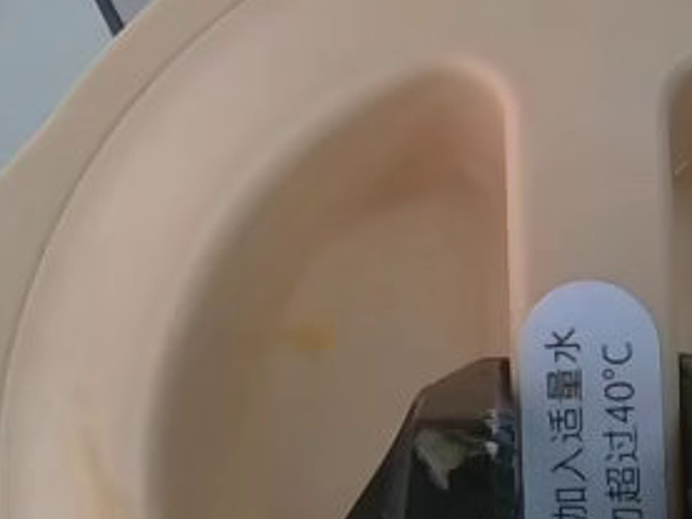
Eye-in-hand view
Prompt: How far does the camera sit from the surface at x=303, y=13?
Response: 11.0 centimetres

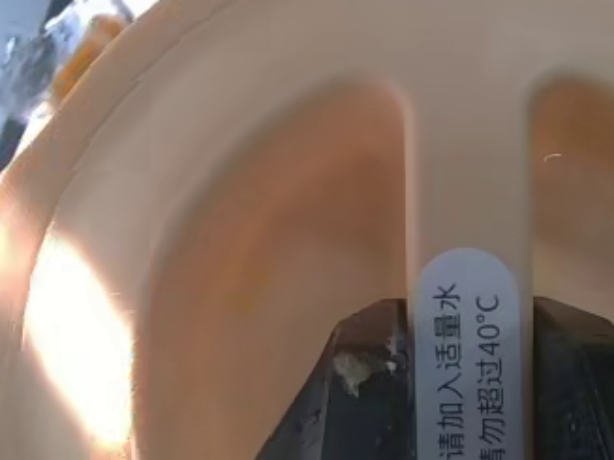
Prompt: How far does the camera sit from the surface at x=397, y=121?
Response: 10.2 centimetres

